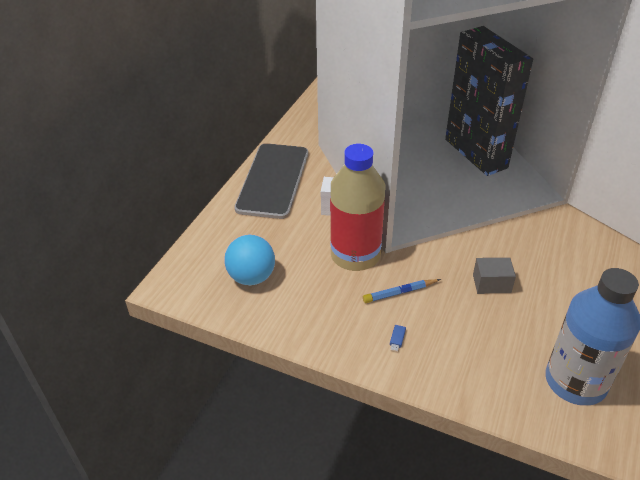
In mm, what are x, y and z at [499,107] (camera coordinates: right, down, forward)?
(218, -161, 816)

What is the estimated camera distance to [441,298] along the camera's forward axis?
2.449 feet

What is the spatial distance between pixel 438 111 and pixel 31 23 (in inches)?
22.00

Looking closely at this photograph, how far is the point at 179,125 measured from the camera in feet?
3.848

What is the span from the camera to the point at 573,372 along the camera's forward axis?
62.2 cm

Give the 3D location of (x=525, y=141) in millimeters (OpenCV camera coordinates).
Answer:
(276, -132, 902)

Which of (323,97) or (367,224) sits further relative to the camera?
(323,97)

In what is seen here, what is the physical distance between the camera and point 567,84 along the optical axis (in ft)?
2.592

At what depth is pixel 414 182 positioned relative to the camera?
2.892ft

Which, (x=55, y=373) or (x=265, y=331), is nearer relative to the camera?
(x=265, y=331)

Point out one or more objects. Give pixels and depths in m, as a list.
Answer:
- ball [249,260]: 0.725 m
- bottle [356,211]: 0.714 m

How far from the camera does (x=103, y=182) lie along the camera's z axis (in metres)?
1.022

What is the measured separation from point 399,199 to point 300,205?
127 mm

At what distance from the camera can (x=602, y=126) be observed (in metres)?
0.763

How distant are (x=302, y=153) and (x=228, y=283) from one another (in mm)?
248

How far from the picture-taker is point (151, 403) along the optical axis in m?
1.364

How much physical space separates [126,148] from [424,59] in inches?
18.75

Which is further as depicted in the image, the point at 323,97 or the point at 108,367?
the point at 108,367
